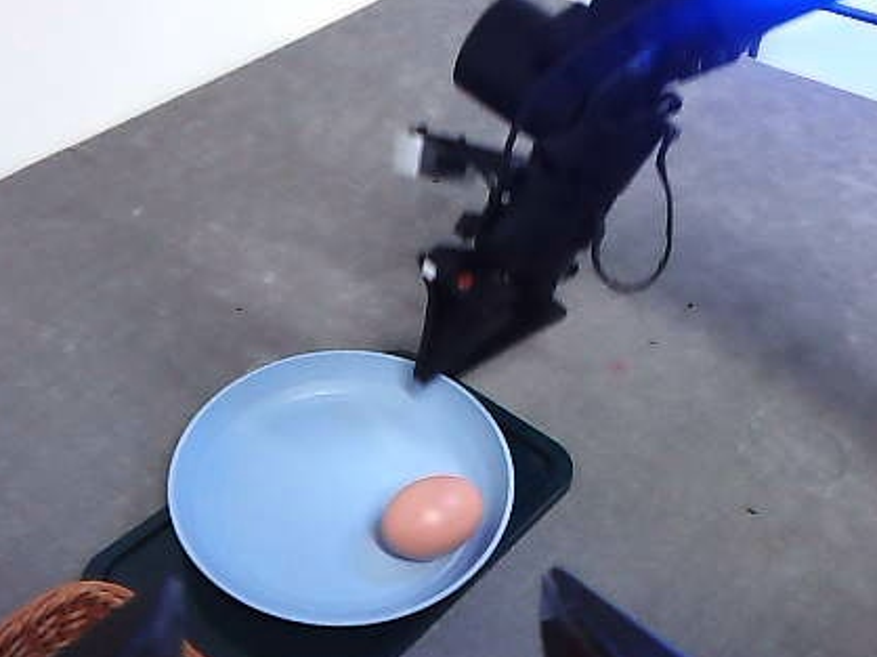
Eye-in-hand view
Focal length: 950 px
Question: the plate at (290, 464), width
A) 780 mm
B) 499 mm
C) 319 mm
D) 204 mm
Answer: D)

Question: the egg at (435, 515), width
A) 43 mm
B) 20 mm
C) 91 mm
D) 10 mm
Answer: A)

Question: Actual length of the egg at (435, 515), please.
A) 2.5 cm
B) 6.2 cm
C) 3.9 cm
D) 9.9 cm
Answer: B)

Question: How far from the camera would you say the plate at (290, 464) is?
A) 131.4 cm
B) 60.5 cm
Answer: B)

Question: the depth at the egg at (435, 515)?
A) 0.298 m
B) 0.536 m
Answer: B)

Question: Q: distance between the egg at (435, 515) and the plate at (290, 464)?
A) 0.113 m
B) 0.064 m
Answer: A)

